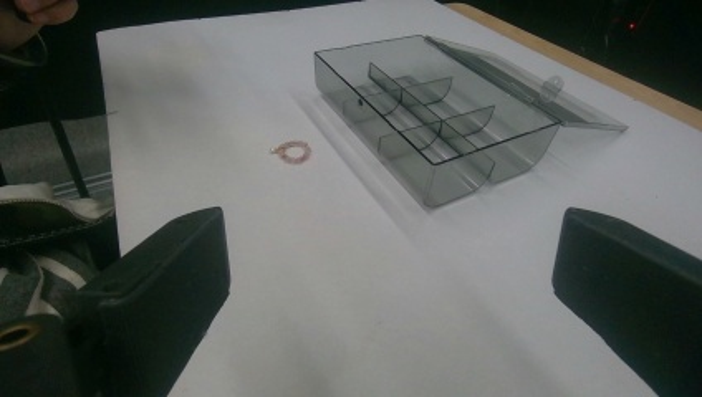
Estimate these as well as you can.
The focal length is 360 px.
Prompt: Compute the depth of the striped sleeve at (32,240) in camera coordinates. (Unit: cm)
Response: 24.2 centimetres

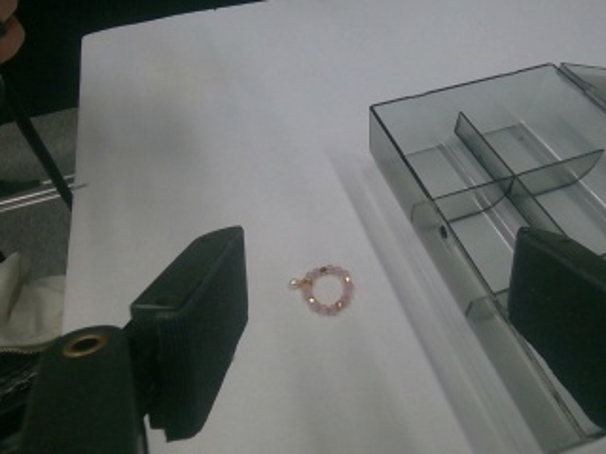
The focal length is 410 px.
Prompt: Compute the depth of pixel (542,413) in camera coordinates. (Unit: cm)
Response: 14.4 centimetres

